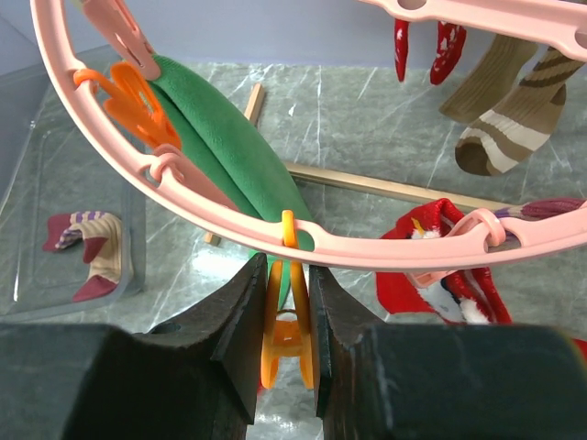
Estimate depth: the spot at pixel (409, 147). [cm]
53.2

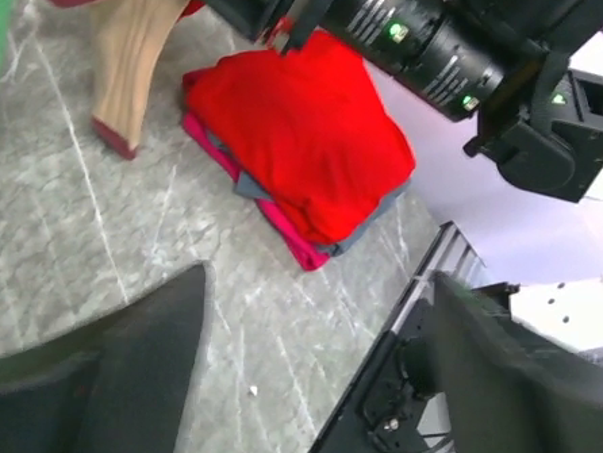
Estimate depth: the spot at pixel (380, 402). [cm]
52.2

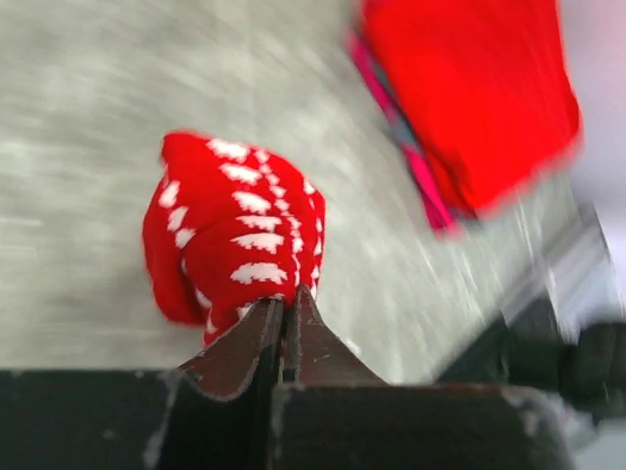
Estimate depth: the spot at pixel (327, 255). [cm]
36.6

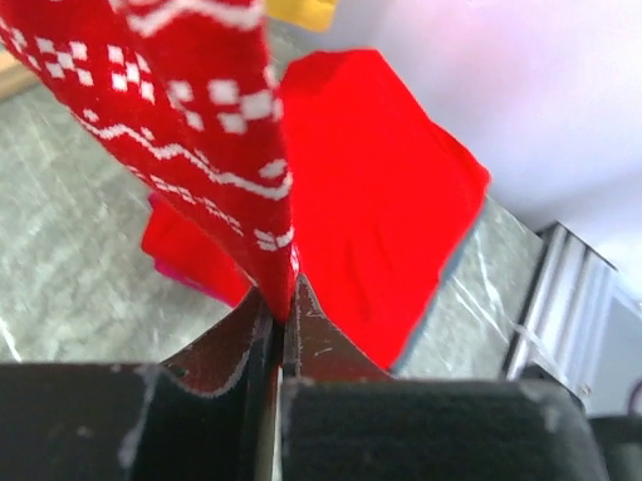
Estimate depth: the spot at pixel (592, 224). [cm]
56.8

